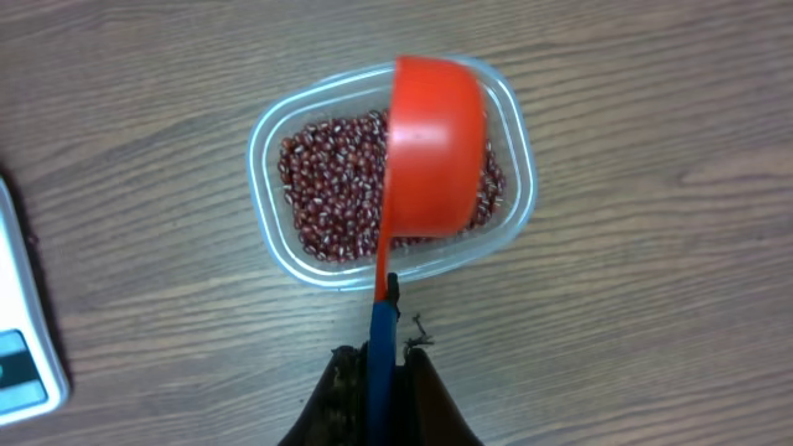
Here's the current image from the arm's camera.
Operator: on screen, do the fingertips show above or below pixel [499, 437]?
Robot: above
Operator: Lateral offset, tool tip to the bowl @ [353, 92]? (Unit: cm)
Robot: 2.4 centimeters to the left
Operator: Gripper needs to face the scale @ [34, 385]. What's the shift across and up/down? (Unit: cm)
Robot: 24.7 centimeters to the left, then 14.5 centimeters down
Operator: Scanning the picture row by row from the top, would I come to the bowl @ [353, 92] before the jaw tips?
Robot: yes
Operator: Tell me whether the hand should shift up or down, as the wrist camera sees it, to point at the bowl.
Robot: up
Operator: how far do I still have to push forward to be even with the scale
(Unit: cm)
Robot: 12.8 centimeters
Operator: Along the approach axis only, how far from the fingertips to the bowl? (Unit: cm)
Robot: 16.8 centimeters
